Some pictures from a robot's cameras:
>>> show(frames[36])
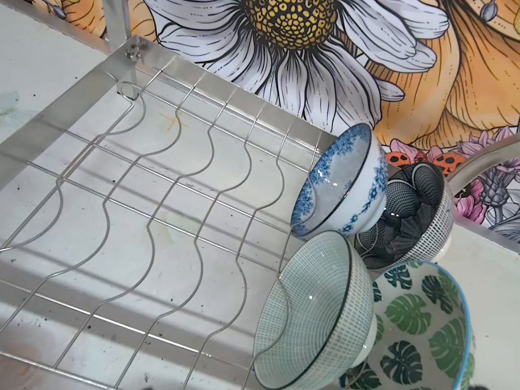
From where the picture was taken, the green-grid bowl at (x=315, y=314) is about 10 inches away.
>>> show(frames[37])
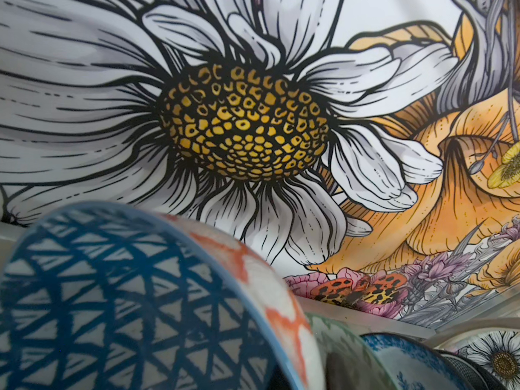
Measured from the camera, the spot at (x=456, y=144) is 8 inches away.
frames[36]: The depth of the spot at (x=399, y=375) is 9 inches.
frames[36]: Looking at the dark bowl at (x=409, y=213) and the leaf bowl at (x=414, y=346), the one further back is the dark bowl.
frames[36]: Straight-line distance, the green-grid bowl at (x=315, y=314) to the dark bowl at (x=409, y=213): 6 inches.
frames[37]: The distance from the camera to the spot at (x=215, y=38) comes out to 6 inches.
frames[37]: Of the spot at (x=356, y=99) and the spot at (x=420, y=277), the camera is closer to the spot at (x=356, y=99).
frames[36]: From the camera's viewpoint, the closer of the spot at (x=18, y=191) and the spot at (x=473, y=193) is the spot at (x=18, y=191).
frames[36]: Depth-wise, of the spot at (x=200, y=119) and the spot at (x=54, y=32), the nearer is the spot at (x=200, y=119).
